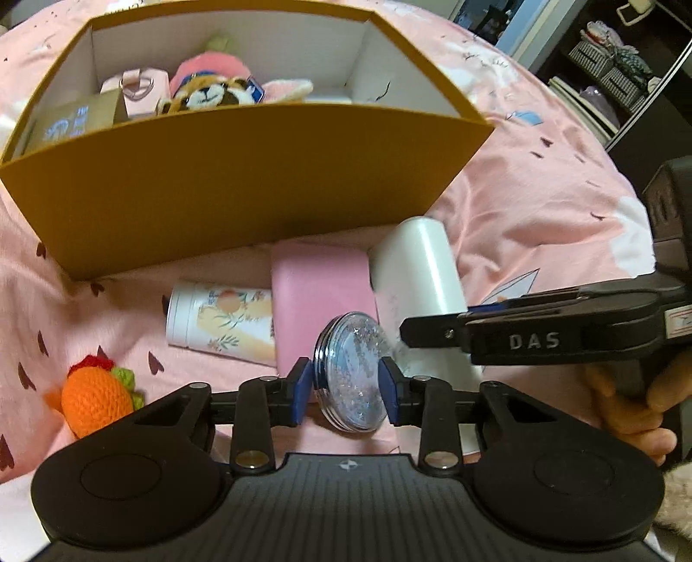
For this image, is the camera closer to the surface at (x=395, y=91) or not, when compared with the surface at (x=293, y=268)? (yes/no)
no

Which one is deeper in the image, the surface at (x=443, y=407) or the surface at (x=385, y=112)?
Looks like the surface at (x=385, y=112).

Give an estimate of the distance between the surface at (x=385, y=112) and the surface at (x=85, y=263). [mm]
They're about 201 mm apart.

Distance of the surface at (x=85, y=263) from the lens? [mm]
Roughly 155 mm.

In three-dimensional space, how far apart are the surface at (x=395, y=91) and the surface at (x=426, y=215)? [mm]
It's about 127 mm.

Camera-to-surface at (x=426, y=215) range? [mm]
The surface at (x=426, y=215) sits about 279 mm away.

